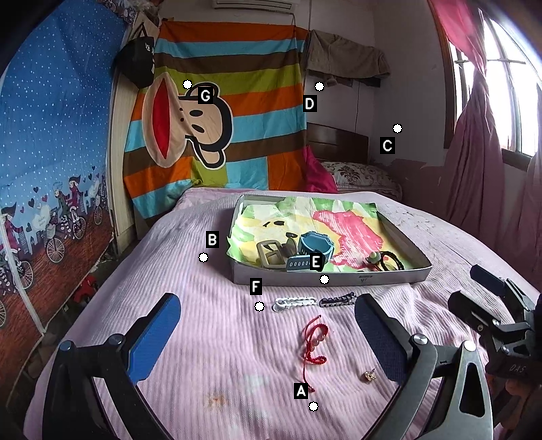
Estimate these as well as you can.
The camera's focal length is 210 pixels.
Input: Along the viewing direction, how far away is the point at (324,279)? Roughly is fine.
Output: 261 mm
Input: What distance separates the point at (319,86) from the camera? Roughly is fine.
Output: 1416 mm
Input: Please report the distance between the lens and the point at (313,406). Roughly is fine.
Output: 125 mm
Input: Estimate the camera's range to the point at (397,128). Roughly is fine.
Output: 1274 mm
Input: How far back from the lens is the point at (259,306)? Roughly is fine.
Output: 223 mm
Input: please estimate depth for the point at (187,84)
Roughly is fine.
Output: 1127 mm
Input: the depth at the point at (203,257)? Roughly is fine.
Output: 277 mm
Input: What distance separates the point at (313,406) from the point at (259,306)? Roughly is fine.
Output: 123 mm
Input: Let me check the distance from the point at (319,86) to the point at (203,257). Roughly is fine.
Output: 1825 mm
